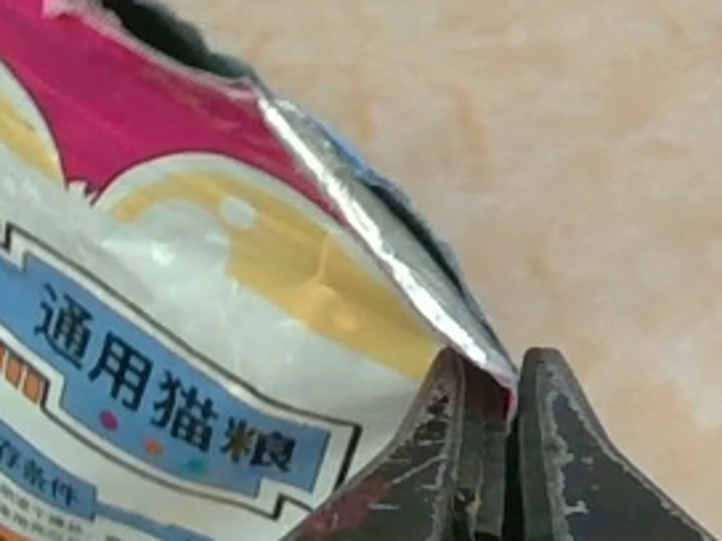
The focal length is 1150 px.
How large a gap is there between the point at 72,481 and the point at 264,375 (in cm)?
4.8

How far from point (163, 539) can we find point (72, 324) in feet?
0.12

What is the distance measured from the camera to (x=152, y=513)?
0.19m

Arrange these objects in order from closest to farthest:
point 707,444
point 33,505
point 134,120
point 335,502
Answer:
point 335,502, point 134,120, point 33,505, point 707,444

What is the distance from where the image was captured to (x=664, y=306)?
0.50 m

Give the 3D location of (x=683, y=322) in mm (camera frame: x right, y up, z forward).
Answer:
(144, -23, 497)

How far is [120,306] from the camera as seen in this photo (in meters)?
0.17

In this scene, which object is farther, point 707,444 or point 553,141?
point 553,141

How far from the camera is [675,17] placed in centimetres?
61.5

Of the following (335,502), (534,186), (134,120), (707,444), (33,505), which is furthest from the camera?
(534,186)

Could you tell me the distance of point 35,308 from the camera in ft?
0.60

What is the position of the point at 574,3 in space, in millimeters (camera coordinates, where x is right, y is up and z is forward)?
(120, 149, 627)

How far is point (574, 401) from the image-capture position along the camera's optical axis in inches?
4.76

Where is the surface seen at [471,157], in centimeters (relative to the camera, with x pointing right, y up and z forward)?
(5.6, 5.6, 56.4)

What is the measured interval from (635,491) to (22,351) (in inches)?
4.67

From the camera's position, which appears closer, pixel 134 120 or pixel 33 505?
pixel 134 120

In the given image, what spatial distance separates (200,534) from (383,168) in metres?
0.40

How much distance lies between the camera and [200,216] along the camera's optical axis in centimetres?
15.9

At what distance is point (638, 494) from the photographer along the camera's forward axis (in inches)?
3.72

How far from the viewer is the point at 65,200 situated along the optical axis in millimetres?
171

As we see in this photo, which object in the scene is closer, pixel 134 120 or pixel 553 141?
pixel 134 120

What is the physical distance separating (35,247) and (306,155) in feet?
0.17

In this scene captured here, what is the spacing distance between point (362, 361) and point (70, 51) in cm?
5.7
